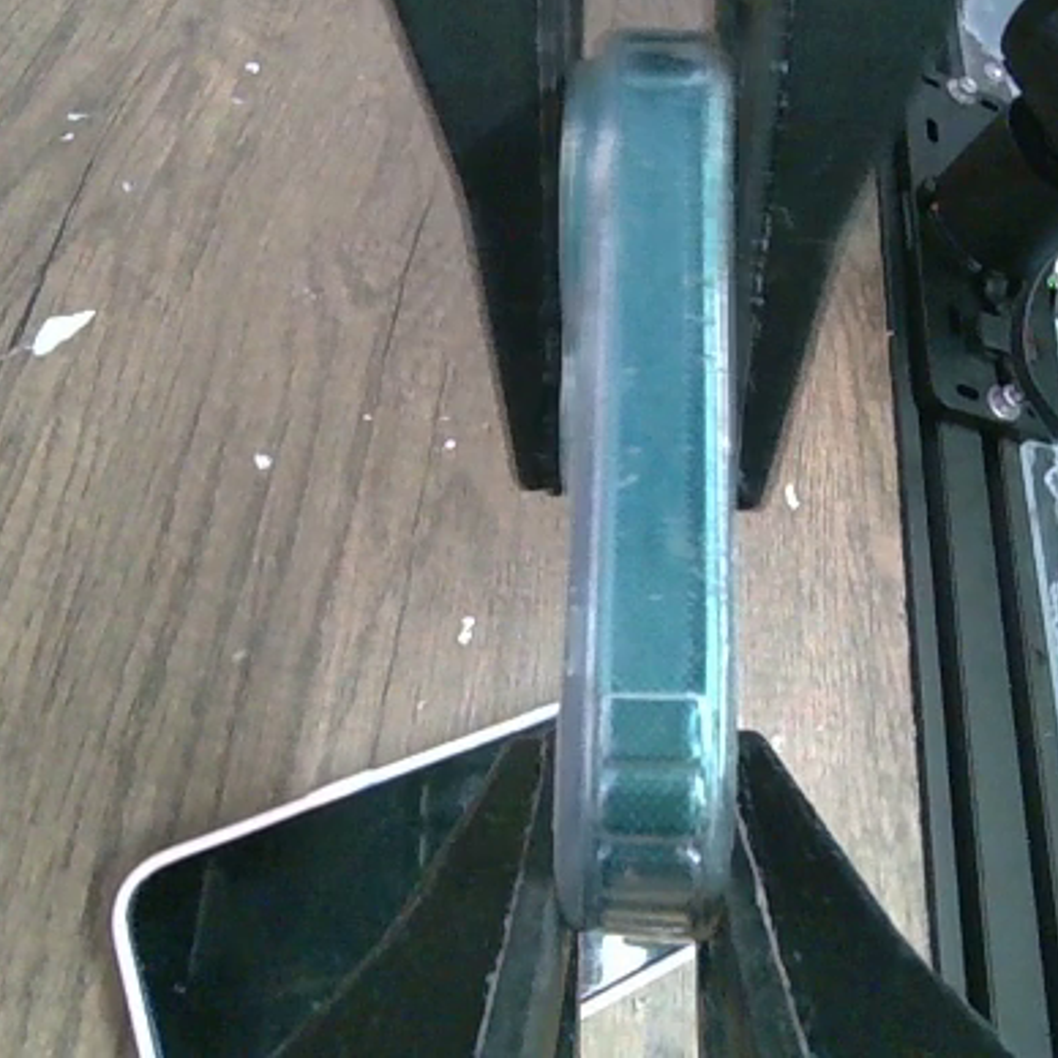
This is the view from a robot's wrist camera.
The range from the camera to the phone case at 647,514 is 7 centimetres.
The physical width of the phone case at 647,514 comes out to 1 centimetre.
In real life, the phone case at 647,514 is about 7 centimetres long.
